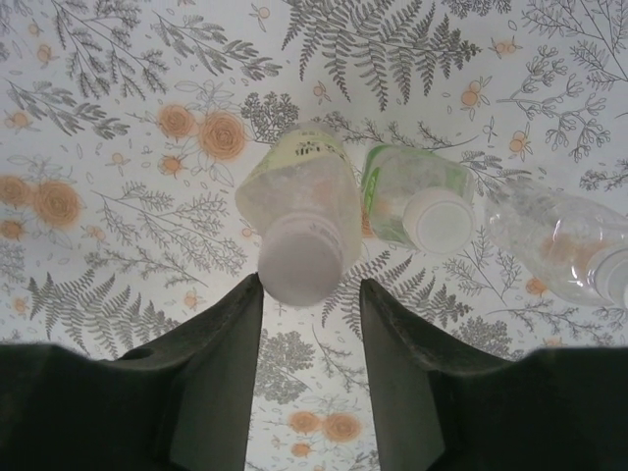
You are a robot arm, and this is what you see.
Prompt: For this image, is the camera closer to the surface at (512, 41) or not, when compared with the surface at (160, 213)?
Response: Yes.

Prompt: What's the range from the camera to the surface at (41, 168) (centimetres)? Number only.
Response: 35.0

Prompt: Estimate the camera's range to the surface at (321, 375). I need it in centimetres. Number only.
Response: 40.1

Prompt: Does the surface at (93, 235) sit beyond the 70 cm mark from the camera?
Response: No.

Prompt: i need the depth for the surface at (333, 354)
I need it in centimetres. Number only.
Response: 39.3

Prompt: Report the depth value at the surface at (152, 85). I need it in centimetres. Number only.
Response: 32.6

